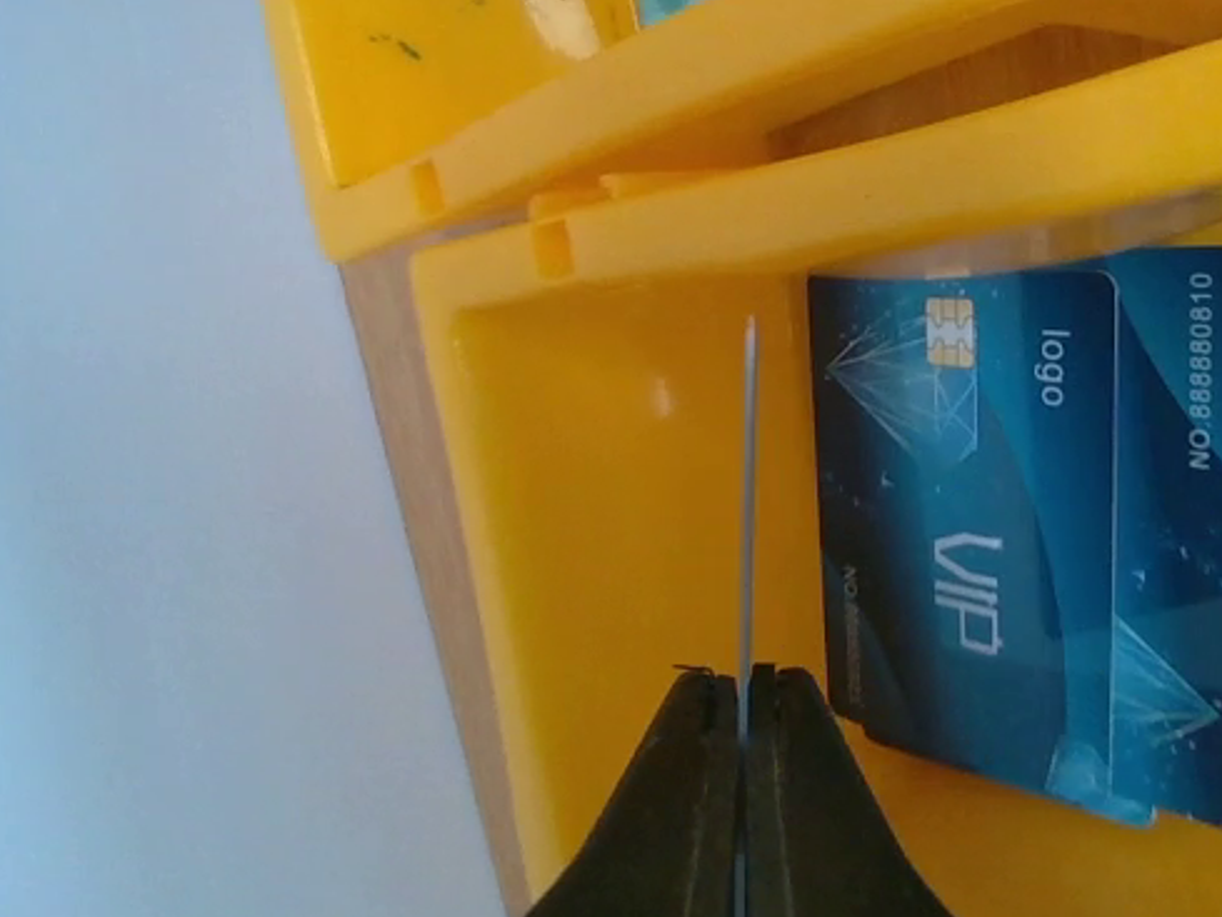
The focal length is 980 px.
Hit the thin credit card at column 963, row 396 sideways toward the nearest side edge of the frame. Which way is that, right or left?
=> Right
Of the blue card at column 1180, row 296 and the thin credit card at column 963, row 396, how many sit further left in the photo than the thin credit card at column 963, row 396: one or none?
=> None
